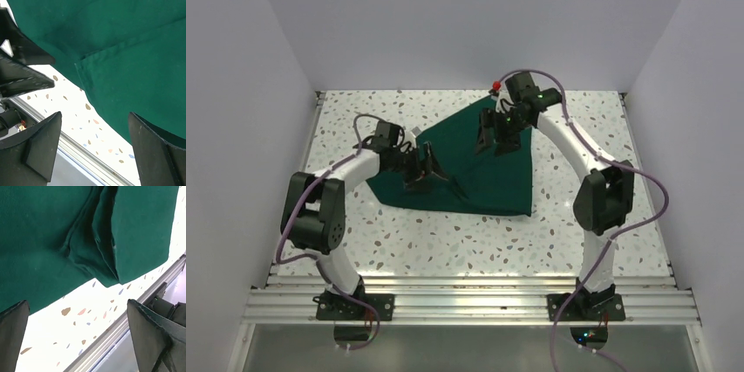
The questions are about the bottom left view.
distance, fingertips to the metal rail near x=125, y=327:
16.2in.
